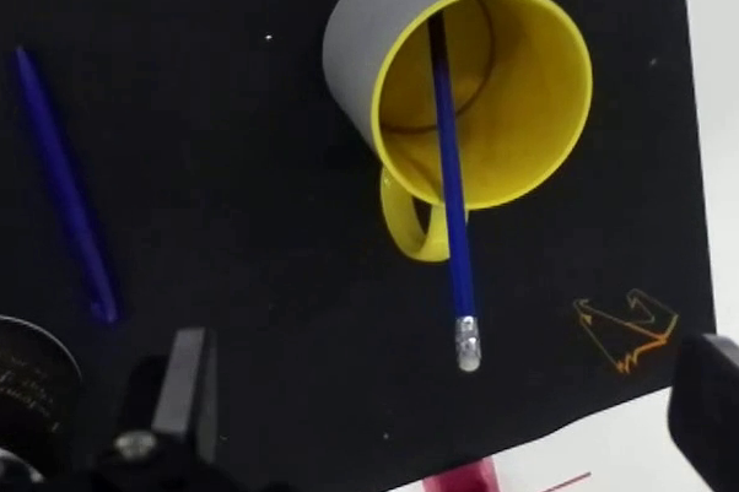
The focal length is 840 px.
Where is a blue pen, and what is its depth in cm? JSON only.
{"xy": [73, 206], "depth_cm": 38.8}
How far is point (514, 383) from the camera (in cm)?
47.6
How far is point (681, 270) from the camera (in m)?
0.457
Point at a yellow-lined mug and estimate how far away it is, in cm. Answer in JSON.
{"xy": [514, 41], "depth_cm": 35.2}
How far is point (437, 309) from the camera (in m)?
0.447
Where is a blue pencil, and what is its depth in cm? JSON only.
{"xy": [465, 329], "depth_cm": 28.8}
